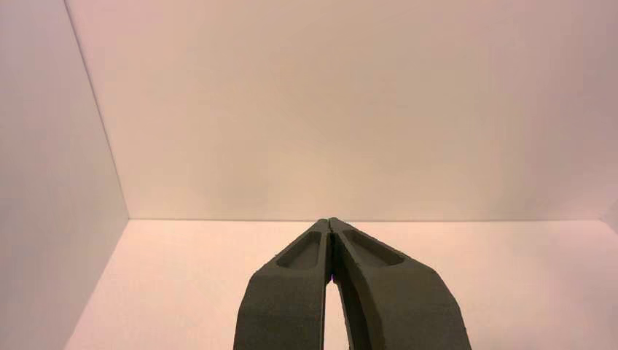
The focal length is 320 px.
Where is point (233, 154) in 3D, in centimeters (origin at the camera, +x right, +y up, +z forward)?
(-13.9, 3.8, 59.0)

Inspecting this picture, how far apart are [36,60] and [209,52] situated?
0.22 m

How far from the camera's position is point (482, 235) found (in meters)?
0.69

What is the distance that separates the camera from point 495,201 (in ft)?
2.31

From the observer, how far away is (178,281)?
54.7 cm

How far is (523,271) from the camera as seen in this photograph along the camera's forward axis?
0.62 metres

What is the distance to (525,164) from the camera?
2.153 ft

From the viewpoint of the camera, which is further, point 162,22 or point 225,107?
point 225,107

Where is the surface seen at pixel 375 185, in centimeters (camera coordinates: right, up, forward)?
(14.0, -2.2, 65.5)

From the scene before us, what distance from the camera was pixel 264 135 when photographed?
573mm

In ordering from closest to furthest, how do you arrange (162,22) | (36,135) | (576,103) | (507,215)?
(36,135) < (162,22) < (576,103) < (507,215)

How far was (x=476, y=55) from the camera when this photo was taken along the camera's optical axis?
0.52 m

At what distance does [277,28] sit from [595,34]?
20.73 inches

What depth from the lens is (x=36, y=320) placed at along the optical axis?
0.40 metres

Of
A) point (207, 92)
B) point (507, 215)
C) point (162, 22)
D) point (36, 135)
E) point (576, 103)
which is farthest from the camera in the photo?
point (507, 215)

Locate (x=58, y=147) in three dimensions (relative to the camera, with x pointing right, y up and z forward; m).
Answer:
(-0.352, 0.039, 0.441)

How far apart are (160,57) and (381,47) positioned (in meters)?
0.35

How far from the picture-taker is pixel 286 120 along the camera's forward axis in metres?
0.56

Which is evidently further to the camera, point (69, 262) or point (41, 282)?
point (69, 262)

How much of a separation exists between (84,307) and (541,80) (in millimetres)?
864

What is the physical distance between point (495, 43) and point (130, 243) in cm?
74.1

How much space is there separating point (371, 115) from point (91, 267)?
0.54m
